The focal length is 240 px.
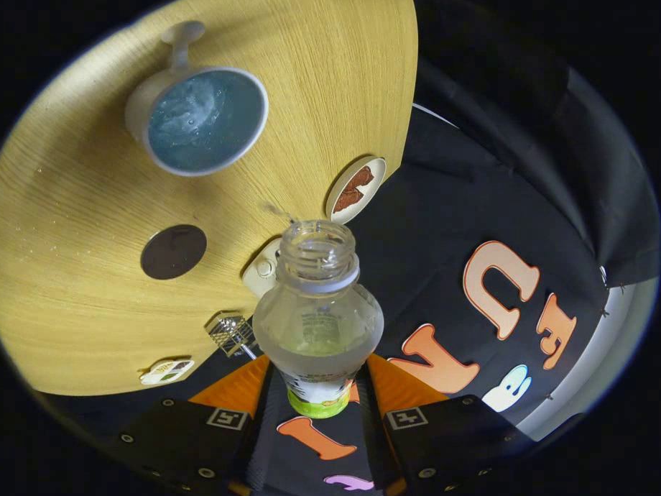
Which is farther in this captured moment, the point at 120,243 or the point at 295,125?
the point at 295,125

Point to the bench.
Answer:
(70, 203)

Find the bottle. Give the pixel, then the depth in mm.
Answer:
(318, 325), 87 mm

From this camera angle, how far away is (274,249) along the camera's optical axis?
1.299 feet

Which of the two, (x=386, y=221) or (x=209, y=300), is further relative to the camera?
(x=386, y=221)

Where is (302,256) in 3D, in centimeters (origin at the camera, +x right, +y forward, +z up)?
(-1.0, 7.9, -0.3)

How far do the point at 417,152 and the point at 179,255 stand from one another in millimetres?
849

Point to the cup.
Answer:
(199,120)

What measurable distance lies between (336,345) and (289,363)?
0.075 feet

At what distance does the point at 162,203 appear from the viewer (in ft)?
0.566

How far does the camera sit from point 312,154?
0.989 ft

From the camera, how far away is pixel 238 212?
0.278m

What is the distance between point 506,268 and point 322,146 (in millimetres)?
700

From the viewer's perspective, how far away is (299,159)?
0.950 feet

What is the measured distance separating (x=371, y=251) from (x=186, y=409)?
64.1 centimetres

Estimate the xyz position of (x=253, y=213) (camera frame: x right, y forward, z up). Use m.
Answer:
(-0.103, 0.302, 0.054)

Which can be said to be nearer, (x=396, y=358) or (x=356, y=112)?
(x=356, y=112)

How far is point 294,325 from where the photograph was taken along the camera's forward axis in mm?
88

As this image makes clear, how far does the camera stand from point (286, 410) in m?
0.540

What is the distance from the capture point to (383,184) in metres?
0.744
